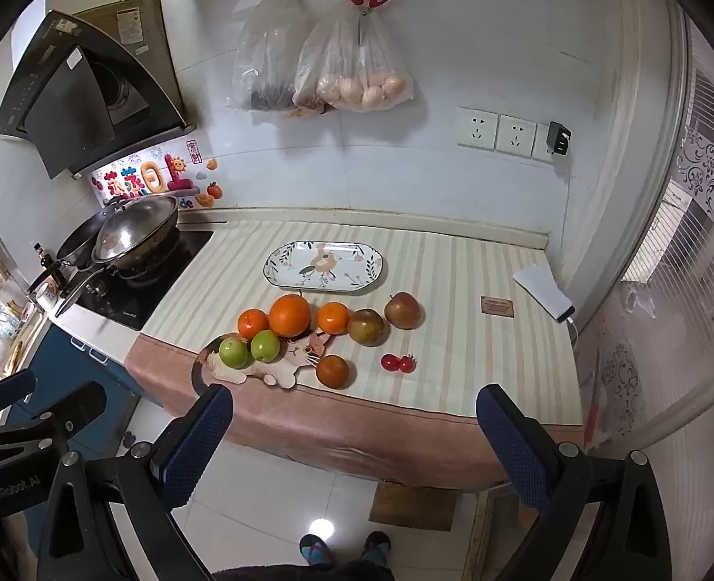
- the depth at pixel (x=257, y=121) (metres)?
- 0.641 metres
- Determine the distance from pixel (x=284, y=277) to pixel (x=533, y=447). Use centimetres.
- 65.5 centimetres
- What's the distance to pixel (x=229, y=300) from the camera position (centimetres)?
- 65.6 centimetres
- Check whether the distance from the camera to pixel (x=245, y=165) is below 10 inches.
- no
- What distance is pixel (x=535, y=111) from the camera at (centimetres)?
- 46.4 centimetres
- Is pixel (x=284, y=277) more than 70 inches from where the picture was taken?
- no
